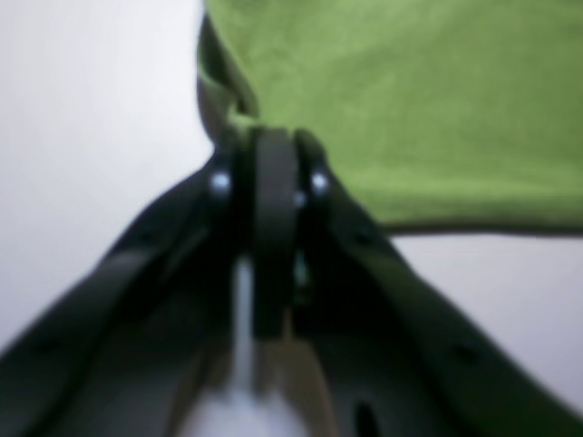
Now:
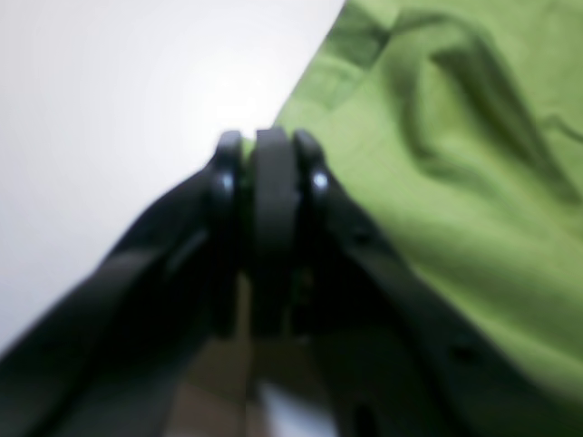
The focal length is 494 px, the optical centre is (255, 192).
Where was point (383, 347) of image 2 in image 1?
on the gripper
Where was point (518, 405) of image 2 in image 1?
on the gripper
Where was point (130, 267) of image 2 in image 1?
on the gripper
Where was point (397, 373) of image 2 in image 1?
on the gripper
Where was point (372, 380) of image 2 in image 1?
on the gripper
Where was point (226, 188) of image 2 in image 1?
on the gripper
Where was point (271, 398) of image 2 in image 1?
moved
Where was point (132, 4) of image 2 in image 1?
out of view
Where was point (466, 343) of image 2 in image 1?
on the gripper
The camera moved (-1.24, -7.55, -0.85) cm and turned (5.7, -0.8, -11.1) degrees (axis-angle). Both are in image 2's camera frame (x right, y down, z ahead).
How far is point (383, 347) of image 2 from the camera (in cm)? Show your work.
In image 1: it moves with the camera, so can't triangulate
Depth ≈ 7.3 cm
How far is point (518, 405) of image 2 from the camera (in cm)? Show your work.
In image 1: it moves with the camera, so can't triangulate
Depth ≈ 5.5 cm
